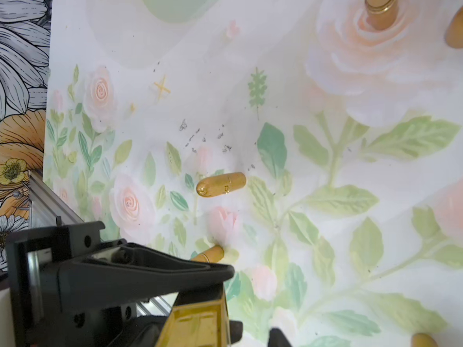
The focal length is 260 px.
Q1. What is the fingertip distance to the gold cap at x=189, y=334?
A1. 1.3 cm

